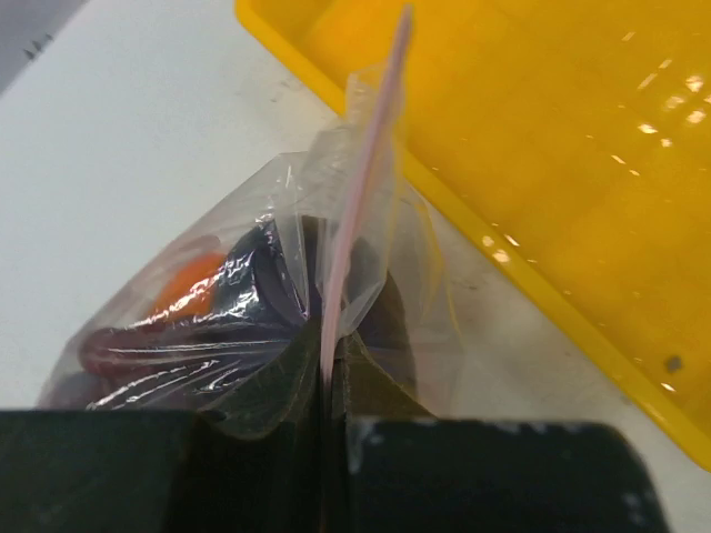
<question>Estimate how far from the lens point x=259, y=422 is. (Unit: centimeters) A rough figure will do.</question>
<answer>7</answer>
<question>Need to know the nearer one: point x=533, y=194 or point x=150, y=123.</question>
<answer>point x=533, y=194</answer>
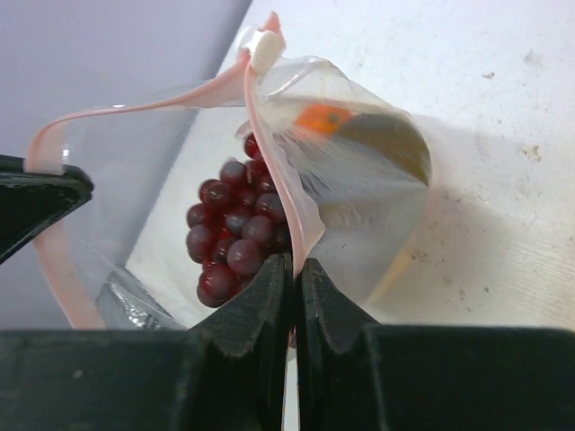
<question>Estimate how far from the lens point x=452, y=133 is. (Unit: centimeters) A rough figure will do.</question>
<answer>39</answer>
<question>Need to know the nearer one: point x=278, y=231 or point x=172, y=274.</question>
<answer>point x=278, y=231</answer>
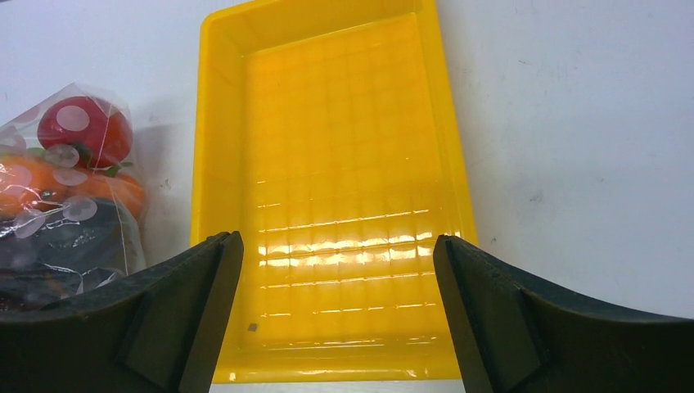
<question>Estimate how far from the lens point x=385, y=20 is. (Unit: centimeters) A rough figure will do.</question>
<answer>40</answer>
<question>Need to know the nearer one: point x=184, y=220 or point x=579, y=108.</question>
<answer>point x=579, y=108</answer>
